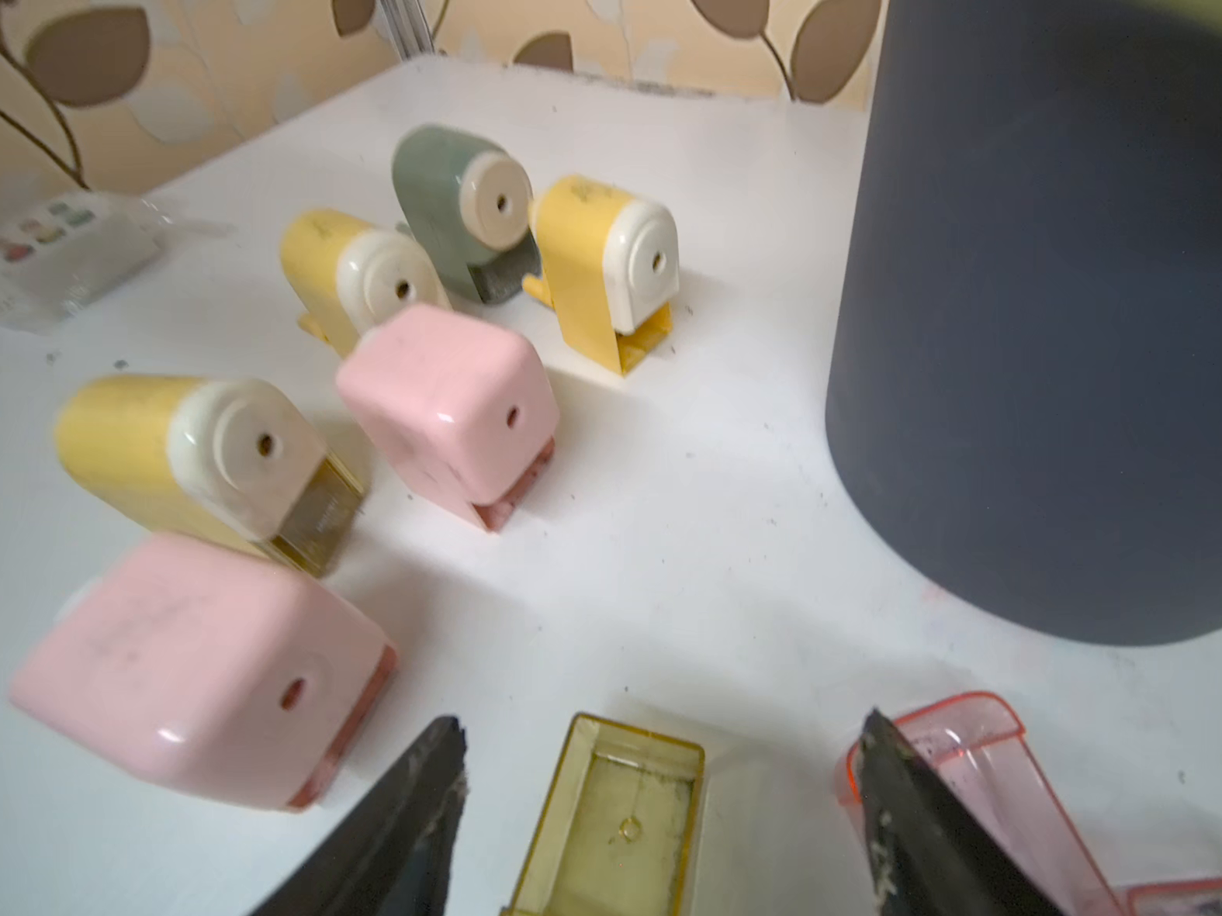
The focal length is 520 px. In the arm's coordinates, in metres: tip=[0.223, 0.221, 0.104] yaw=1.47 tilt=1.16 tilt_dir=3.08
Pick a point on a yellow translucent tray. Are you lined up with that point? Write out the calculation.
Yellow translucent tray: pixel (630, 823)
Going straight down, the gripper lands at: (684, 827)
Error right in the picture ≈ -0.018 m
Error up in the picture ≈ 0.001 m
Picture right, in the arm's axes = (cos(yaw), sin(yaw)) = (cos(1.47), sin(1.47)) = (0.101, 0.995)
Picture up, in the arm's axes = (-sin(yaw), cos(yaw)) = (-0.995, 0.101)
Move = error right · picture right + error up · picture up = -0.018 · (0.101, 0.995) + 0.001 · (-0.995, 0.101) = (-0.003, -0.018) m
Goal = tip + move = (0.223, 0.221) + (-0.003, -0.018) = (0.220, 0.203) m
Distance to move = √((-0.003)² + (-0.018)²) = 0.018 m
Lined up (within 0.02 m)? 0.018 < 0.02, so yes
